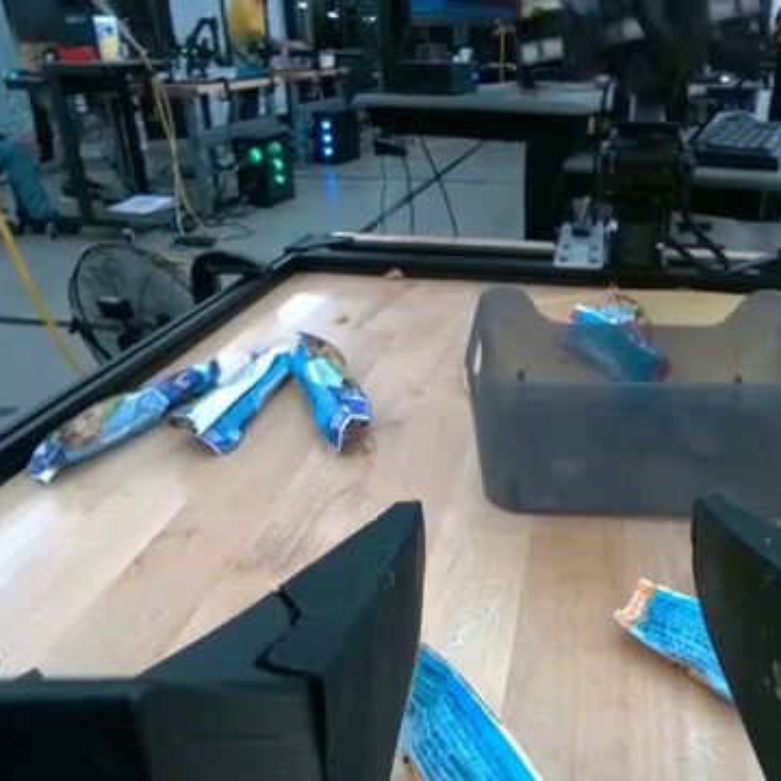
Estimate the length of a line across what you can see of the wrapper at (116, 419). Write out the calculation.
True span: about 12.9 cm
Edges: (29, 465), (220, 366)
Apparent span = sqrt((220 - 29)^2 + (465 - 366)^2) = 215 px
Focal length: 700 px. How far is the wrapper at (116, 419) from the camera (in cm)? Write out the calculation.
Depth = focal length * true span / apparent span = 700 * 12.9 / 215 = 42.0 cm
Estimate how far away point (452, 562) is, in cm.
34.7
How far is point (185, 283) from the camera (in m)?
1.82
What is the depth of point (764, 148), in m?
1.01
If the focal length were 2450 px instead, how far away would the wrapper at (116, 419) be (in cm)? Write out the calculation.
Depth = focal length * true span / apparent span = 2450 * 12.9 / 215 = 147.0 cm
